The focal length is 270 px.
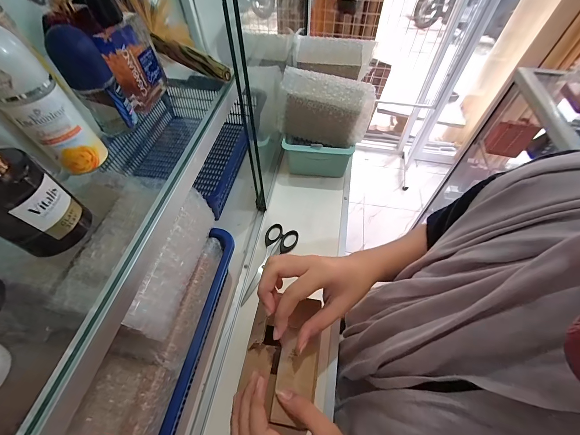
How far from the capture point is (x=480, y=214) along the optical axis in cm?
24.6

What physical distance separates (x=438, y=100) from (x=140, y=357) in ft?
6.41

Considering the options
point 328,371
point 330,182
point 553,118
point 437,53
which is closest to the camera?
point 328,371

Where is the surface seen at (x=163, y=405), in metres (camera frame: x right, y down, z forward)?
(-0.139, 0.206, 0.292)

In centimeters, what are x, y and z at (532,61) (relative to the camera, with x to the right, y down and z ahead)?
(129.8, -83.6, 142.0)

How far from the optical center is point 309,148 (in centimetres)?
49.2

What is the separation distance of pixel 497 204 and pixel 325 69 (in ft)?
1.50

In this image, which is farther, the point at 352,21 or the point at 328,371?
the point at 352,21

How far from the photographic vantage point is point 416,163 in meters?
2.03

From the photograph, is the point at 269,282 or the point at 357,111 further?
the point at 357,111

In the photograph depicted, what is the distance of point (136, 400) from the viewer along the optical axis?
0.28m

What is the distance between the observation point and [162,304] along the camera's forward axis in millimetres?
278

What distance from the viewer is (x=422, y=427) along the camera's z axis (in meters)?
0.22

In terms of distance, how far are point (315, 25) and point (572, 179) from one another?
1.46 m

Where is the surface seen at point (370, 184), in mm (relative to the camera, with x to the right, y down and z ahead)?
(577, -235, 1898)

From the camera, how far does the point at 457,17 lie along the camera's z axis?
1.37m

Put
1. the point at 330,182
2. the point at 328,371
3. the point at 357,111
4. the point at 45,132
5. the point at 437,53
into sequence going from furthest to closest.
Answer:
the point at 437,53 → the point at 330,182 → the point at 357,111 → the point at 328,371 → the point at 45,132

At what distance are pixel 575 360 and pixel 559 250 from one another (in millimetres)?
99

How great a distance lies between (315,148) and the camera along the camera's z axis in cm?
49.3

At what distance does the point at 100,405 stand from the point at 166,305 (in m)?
0.12

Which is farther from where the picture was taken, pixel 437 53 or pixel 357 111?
pixel 437 53

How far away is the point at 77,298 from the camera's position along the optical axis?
0.806ft
